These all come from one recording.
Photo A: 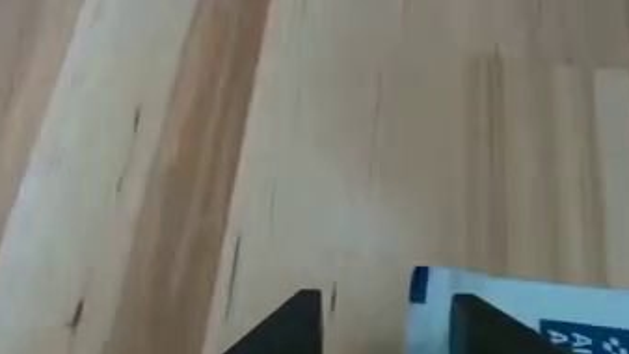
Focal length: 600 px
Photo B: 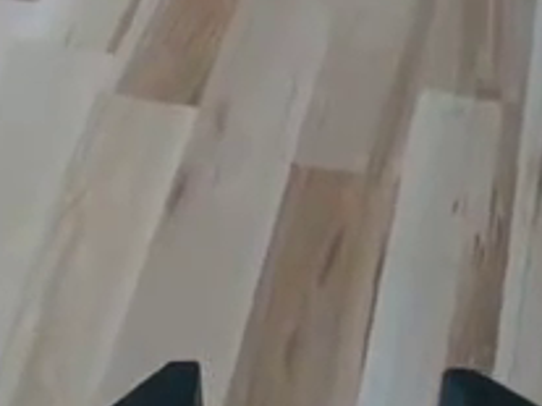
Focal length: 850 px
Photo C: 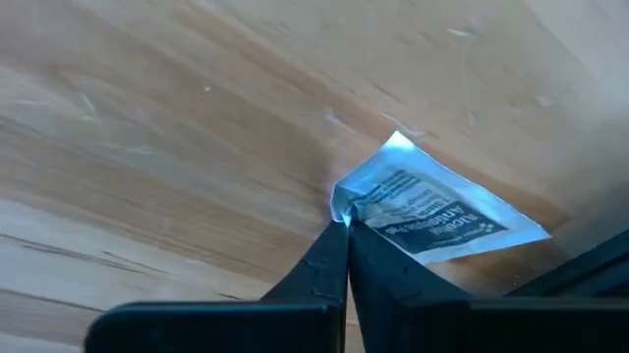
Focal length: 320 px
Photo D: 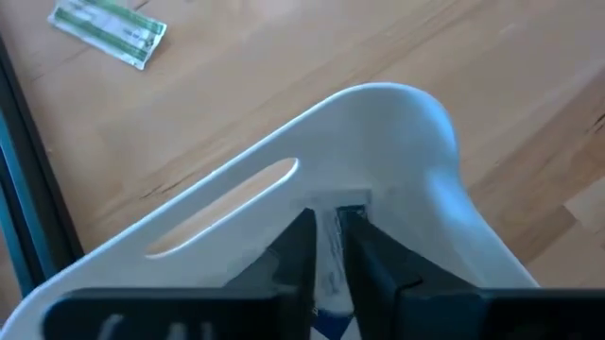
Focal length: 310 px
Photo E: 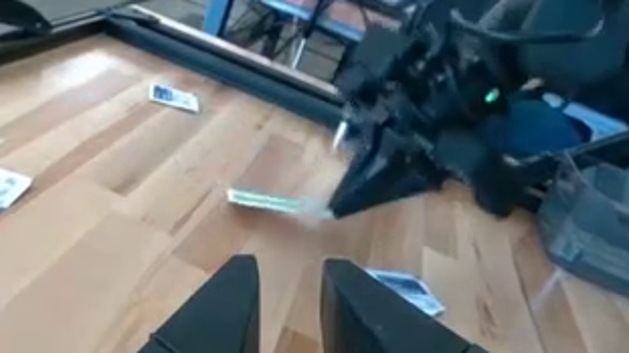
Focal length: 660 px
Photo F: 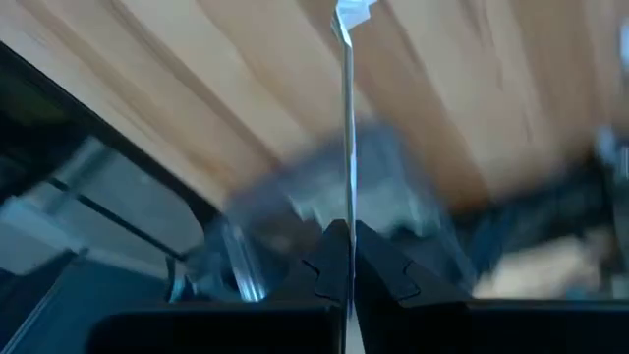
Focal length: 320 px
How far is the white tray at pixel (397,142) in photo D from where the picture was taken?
It's about 3.9 inches away.
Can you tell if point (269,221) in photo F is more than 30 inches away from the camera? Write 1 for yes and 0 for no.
0
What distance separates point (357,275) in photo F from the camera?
3.3 inches.
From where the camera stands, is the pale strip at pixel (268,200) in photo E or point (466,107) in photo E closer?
Point (466,107) in photo E, by the look of it.
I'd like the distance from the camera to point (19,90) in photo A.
That's 5.5 inches.
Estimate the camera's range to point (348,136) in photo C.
I'd say 3.3 inches.
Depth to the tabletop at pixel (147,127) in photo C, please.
Depth: 3.0 inches.
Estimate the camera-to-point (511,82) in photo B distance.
Close to 14.5 inches.
